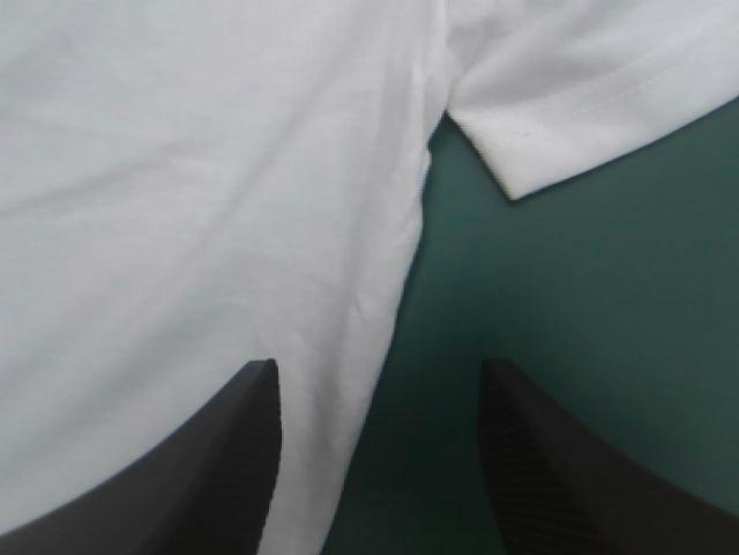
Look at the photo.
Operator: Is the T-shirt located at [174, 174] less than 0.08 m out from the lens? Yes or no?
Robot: No
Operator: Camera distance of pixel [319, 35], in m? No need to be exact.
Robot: 0.17 m
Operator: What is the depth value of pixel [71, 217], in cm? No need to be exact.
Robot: 17 cm
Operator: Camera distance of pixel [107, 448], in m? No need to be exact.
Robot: 0.16 m
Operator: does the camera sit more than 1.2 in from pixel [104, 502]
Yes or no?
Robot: Yes
